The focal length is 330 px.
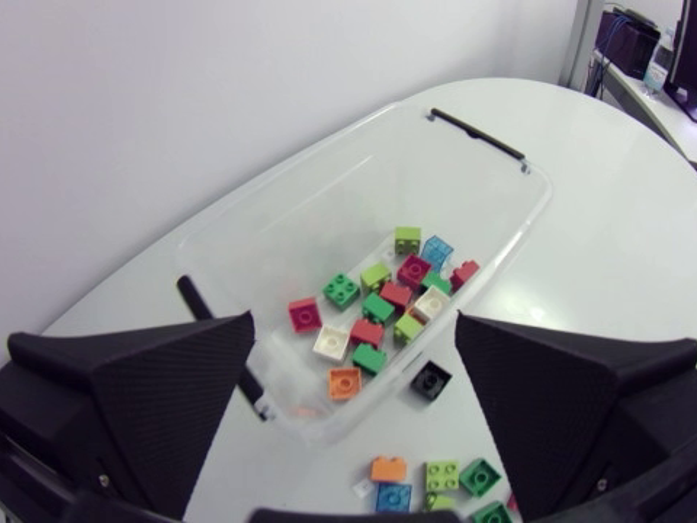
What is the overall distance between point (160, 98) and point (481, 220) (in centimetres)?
43.1

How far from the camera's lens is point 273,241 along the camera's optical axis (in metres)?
0.30

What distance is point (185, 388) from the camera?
2.55 inches

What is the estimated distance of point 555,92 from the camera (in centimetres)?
64.7

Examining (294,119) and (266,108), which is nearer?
(266,108)

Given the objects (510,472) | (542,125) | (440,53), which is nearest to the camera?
(510,472)

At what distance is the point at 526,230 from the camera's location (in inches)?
8.37

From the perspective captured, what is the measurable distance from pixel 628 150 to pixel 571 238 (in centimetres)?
38.3

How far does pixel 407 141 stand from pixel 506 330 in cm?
30.1

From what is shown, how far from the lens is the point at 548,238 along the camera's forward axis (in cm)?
41.4

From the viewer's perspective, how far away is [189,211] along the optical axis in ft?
1.65

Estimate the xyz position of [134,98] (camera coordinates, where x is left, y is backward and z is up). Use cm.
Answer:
(28.0, -32.1, 20.5)

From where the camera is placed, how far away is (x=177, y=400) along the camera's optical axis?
0.06 meters

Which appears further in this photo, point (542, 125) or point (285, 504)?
point (542, 125)

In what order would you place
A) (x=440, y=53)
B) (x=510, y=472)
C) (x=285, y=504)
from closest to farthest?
(x=510, y=472) → (x=285, y=504) → (x=440, y=53)

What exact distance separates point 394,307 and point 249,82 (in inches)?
14.87

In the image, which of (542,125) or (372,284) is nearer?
(372,284)

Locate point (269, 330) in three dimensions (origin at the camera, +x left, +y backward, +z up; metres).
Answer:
(0.090, -0.363, -0.079)

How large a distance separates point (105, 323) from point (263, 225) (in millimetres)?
346

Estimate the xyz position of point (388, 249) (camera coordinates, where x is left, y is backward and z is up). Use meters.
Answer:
(-0.052, -0.425, 0.016)

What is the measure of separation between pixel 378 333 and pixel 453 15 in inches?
27.31

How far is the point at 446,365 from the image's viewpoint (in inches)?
13.35

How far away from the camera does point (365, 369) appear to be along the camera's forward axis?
323 millimetres
